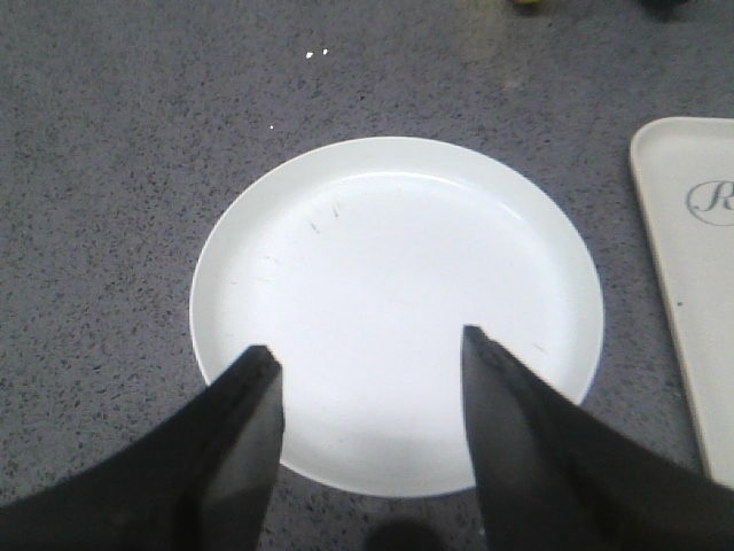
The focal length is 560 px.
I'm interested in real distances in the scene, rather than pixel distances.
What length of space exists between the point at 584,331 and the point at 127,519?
0.717 feet

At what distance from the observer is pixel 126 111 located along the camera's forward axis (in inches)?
14.29

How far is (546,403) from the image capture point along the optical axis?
9.1 cm

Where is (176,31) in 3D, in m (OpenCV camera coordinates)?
(-0.141, -0.161, 0.417)

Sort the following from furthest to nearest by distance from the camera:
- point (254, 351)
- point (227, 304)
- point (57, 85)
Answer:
point (57, 85), point (227, 304), point (254, 351)

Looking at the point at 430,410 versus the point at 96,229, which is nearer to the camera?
the point at 430,410

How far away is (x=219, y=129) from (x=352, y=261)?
0.436 feet

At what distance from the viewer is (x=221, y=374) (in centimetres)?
10.2

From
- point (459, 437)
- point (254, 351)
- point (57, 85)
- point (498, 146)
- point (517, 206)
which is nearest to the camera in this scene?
point (254, 351)

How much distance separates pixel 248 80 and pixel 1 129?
0.513 ft

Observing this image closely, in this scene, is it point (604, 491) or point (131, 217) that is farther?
point (131, 217)

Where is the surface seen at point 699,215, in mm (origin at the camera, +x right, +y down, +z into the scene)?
(171, -18, 293)

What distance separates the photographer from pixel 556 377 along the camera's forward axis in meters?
0.241

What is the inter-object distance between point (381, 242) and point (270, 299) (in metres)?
0.064

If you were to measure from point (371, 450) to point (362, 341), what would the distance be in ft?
0.162

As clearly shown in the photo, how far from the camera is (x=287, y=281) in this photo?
28.1 centimetres

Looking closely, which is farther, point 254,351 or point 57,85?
point 57,85

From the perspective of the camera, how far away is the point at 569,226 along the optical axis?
0.894 feet

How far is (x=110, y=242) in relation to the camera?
0.300 m

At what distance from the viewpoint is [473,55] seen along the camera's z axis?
0.389 meters

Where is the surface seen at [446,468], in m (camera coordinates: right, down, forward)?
(0.031, 0.085, 0.221)

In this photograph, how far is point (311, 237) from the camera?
0.297 m

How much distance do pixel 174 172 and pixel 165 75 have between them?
3.77 inches
